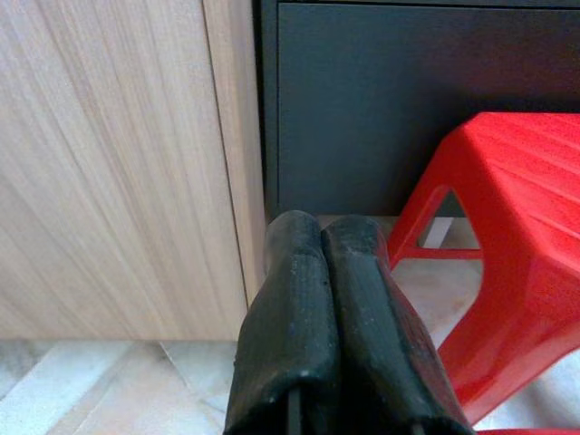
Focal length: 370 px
Say whether the point at (256, 261) is located less than 30 inches from the camera that shot this. (Y/N)
Y
Who's farther from the camera here, the point at (391, 32) or the point at (285, 125)?
point at (285, 125)
Which one is more in the foreground, the point at (447, 165) or the point at (106, 116)?
point at (106, 116)
Find the depth of the point at (36, 278). Measure in inches.
19.4
Distance of the point at (447, 165) relative to the point at (36, 278) in inches?
22.2
Would you say the point at (380, 70) lies more than 10 inches from where the camera is? (Y/N)
Y
Please determine how far apart the point at (285, 125) and the point at (391, 32) are. Measure in inches.
6.9
